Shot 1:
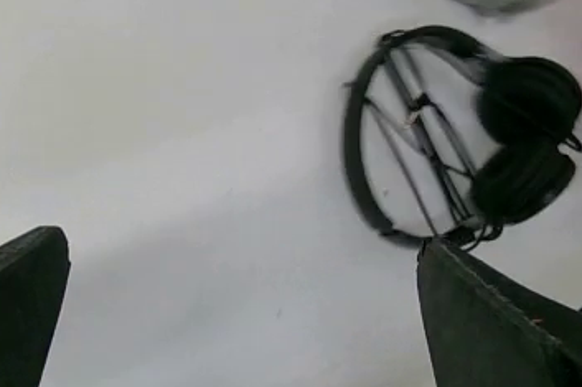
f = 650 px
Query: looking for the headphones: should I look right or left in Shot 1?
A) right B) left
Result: A)
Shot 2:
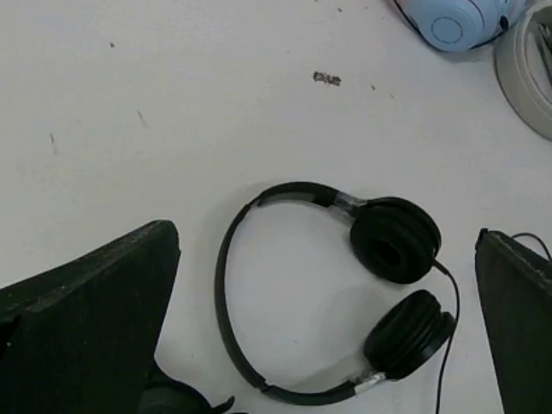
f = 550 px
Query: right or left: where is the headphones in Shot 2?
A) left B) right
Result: B)
